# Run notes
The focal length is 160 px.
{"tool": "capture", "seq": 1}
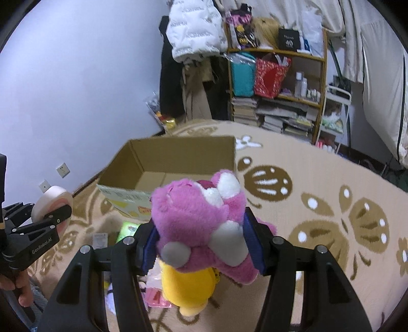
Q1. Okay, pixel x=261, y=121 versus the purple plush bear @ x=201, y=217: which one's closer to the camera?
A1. the purple plush bear @ x=201, y=217

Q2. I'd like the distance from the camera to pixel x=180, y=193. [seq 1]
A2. 9.1 cm

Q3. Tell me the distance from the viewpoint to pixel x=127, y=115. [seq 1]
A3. 111.2 cm

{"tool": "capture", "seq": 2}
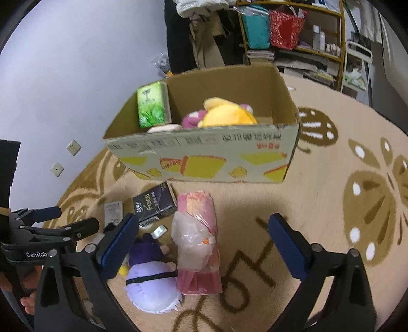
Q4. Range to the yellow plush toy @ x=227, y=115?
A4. 18.9 cm

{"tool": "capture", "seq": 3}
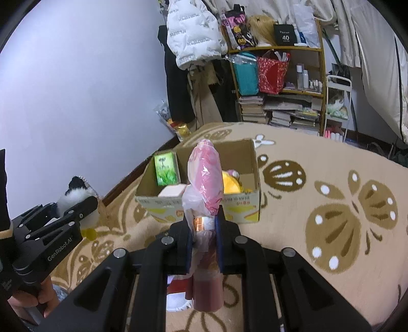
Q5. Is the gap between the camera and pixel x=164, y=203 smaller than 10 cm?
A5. nope

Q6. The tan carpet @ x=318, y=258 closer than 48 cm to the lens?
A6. yep

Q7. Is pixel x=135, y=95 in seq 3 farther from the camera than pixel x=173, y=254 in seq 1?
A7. yep

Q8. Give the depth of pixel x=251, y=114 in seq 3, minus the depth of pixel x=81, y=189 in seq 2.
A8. 85.2 cm

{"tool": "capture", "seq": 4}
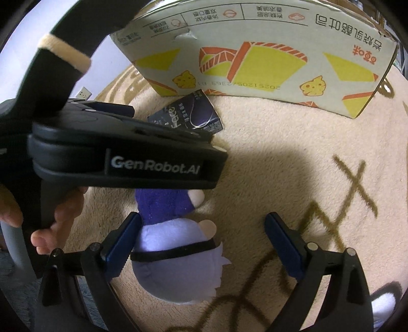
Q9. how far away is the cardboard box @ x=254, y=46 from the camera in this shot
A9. 8.4 cm

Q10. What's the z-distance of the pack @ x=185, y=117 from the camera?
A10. 13.5 cm

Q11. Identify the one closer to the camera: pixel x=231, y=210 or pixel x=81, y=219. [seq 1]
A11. pixel x=231, y=210

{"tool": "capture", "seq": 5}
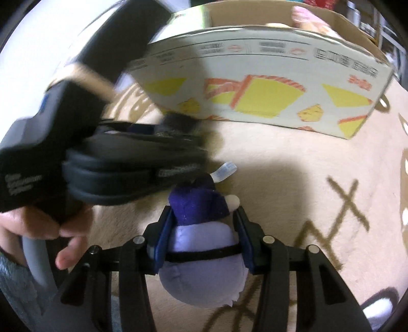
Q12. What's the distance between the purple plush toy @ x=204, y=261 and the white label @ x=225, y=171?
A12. 7.2 cm

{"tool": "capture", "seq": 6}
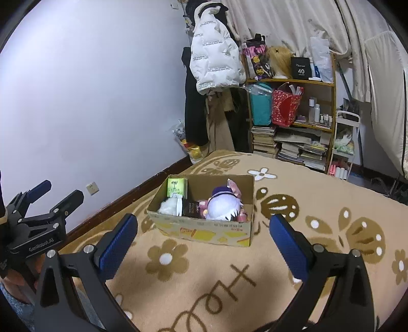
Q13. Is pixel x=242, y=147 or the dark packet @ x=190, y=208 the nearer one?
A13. the dark packet @ x=190, y=208

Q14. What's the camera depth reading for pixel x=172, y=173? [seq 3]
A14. 36.3 cm

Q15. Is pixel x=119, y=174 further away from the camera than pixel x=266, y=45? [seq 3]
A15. yep

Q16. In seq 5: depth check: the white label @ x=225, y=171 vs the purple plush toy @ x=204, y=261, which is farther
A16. the white label

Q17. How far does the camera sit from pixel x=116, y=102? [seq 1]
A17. 98.6 cm

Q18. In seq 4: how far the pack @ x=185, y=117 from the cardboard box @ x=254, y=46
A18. 8.6 cm

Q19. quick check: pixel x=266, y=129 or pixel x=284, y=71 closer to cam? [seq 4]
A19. pixel x=284, y=71

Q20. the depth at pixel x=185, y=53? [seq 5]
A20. 9.5 cm

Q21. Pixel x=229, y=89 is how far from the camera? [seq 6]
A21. 117.5 cm

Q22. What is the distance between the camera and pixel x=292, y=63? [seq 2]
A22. 75.9 cm

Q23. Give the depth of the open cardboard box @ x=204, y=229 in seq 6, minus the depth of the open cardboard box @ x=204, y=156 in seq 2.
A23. 15.2 cm

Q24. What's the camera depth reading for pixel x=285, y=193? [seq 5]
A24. 11.3 cm

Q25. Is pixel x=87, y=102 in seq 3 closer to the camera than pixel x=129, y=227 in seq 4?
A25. nope

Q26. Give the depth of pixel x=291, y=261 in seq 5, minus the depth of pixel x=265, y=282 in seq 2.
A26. -7.9 cm

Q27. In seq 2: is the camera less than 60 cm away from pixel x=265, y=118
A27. yep

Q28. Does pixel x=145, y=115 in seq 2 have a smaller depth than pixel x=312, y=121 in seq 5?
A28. nope

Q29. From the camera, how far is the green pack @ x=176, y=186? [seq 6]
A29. 42.7 cm

